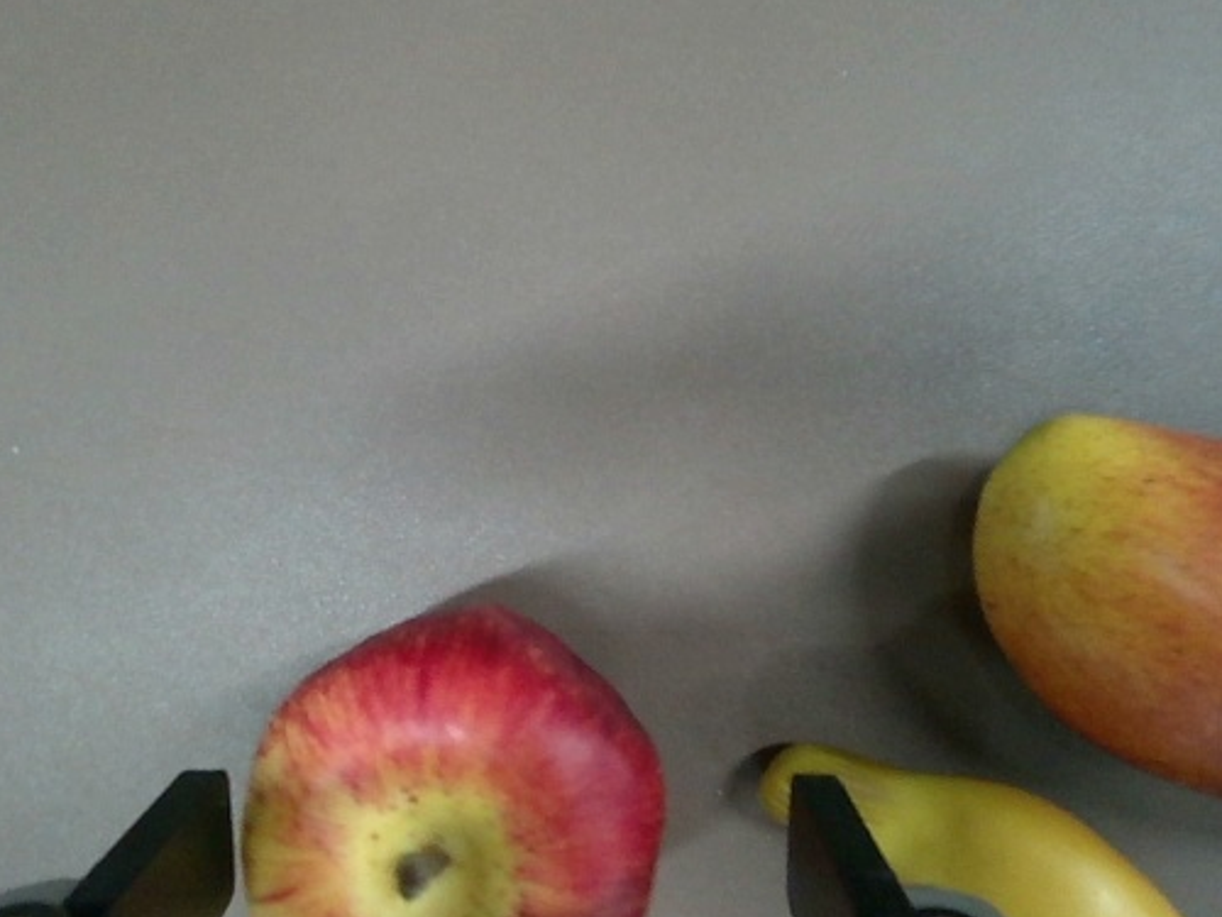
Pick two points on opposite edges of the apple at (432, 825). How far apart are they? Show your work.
Physical size: about 6.6 cm
Opposite edges: (243, 825), (663, 825)
Size in pixels = 663 - 243 = 420 px
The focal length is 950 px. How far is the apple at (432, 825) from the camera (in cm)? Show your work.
Depth = focal length * physical size / size in pixels = 950 * 6.6 / 420 = 14.9 cm
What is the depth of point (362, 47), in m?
0.21
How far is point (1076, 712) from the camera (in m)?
0.17
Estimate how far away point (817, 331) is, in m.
0.20
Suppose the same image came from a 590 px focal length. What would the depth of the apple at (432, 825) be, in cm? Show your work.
Depth = focal length * physical size / size in pixels = 590 * 6.6 / 420 = 9.3 cm
